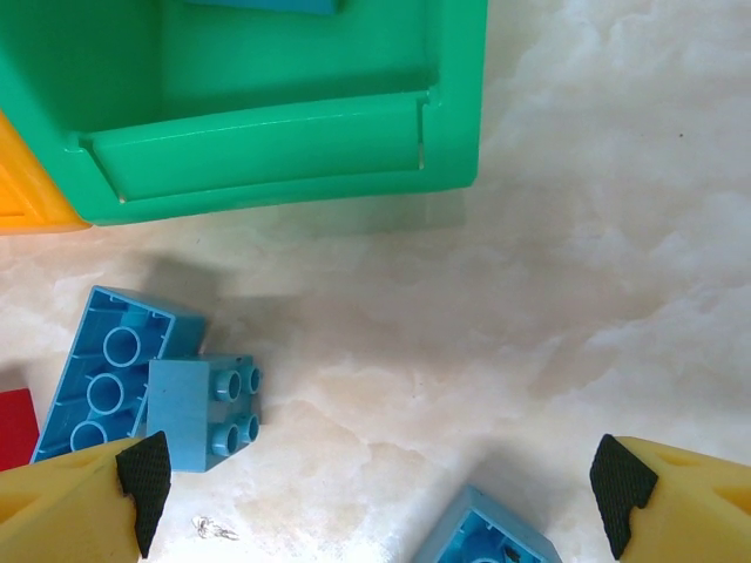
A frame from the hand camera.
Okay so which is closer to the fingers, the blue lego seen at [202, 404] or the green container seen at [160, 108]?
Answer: the blue lego
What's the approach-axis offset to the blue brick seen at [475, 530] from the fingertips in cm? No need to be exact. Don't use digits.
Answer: three centimetres
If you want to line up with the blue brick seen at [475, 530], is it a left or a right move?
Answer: right
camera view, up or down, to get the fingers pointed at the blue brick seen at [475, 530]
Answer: down
